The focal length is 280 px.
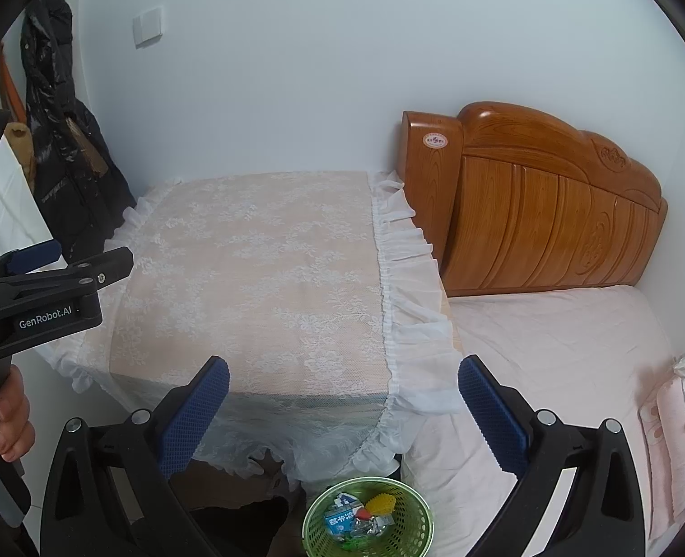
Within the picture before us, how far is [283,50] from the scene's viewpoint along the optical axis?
47.8cm

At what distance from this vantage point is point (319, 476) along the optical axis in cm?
51.8

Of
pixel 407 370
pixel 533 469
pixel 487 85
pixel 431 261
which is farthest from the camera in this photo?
pixel 487 85

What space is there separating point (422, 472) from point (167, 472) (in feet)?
2.07

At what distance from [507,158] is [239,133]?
0.69 meters

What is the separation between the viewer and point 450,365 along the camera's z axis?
320 mm

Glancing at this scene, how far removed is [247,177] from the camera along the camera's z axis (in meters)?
0.69

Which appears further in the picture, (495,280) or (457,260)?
(495,280)

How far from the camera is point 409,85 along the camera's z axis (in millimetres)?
541

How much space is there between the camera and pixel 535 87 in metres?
0.49

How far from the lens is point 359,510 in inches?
20.95

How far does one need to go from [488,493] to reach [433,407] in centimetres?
42.3

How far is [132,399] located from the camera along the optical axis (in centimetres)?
34.3

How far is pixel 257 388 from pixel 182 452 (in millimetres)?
267

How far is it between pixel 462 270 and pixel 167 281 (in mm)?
719

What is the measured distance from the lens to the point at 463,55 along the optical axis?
1.534 ft

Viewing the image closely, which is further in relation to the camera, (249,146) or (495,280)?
(495,280)

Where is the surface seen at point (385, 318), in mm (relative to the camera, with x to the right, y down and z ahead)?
(61, 56, 388)

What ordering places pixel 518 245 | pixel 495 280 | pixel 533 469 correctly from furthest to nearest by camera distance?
pixel 495 280
pixel 518 245
pixel 533 469

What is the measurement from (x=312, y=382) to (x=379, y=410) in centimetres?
9.6

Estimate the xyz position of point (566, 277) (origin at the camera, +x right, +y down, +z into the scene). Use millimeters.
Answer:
(824, -4, 781)

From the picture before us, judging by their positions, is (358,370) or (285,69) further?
(285,69)

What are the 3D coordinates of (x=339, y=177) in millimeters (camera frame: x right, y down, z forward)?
(-8, -262, 687)
